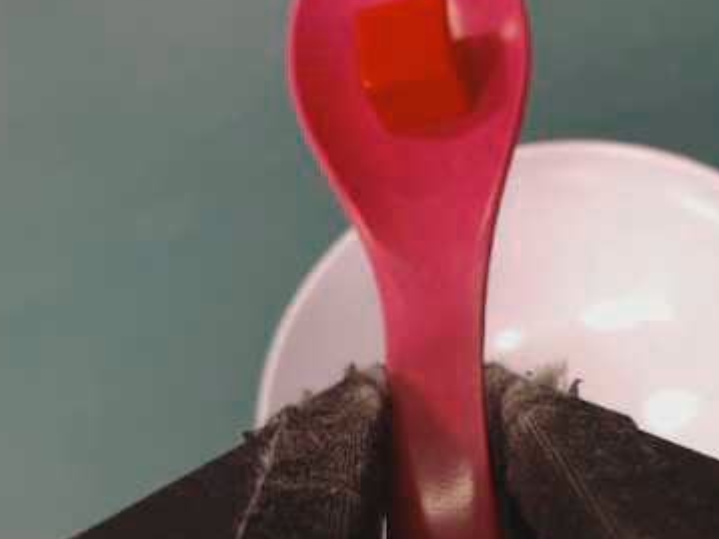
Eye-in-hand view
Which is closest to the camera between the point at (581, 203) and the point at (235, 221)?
The point at (581, 203) is in front.
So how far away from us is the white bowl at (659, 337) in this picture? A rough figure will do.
I'd estimate 14 inches.
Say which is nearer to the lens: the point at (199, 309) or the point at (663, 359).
The point at (663, 359), I think.
